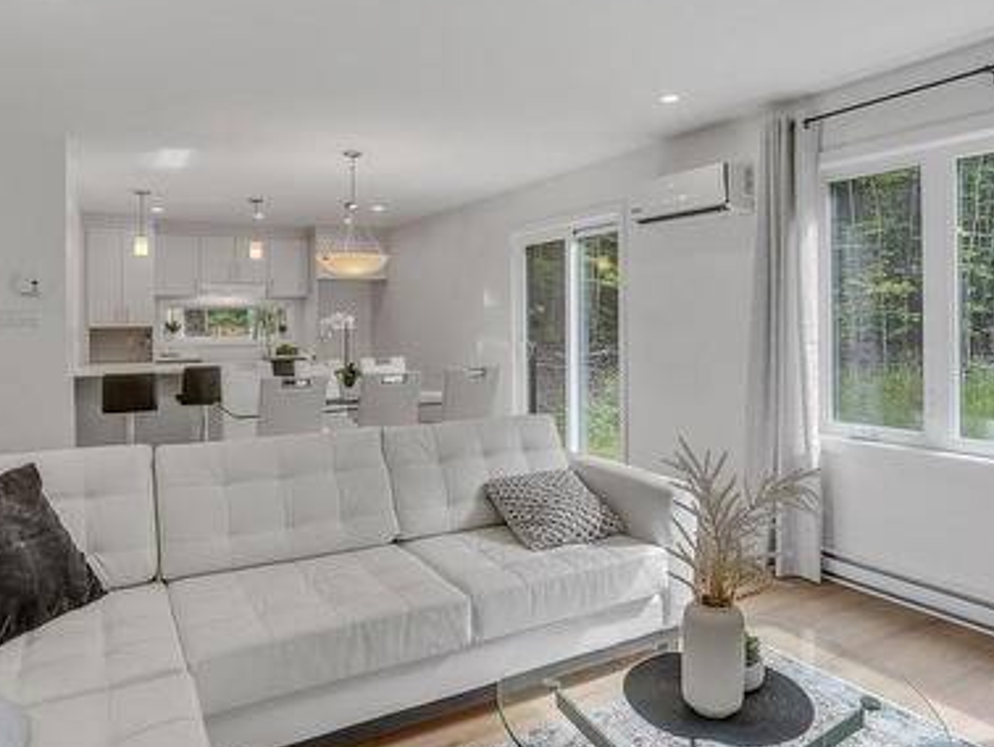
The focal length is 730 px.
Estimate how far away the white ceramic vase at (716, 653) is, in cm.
164.1
